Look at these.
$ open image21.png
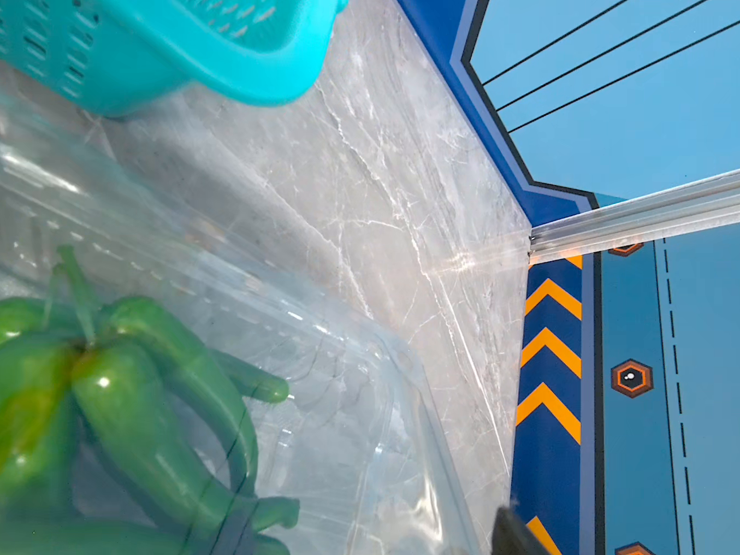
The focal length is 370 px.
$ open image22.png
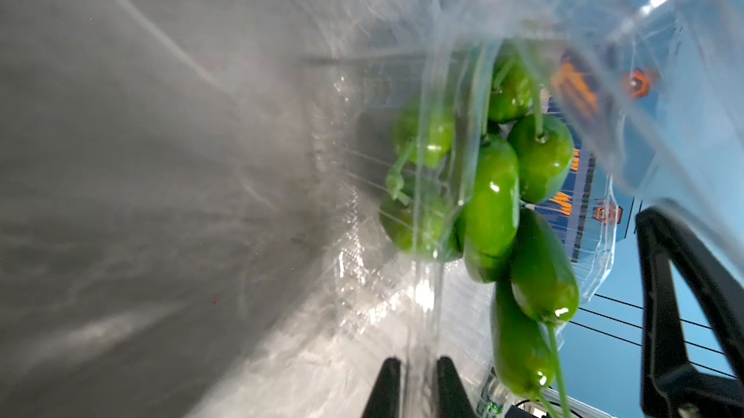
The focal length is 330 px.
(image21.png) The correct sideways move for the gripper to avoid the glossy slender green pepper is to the right.
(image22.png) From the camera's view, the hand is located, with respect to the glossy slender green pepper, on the left.
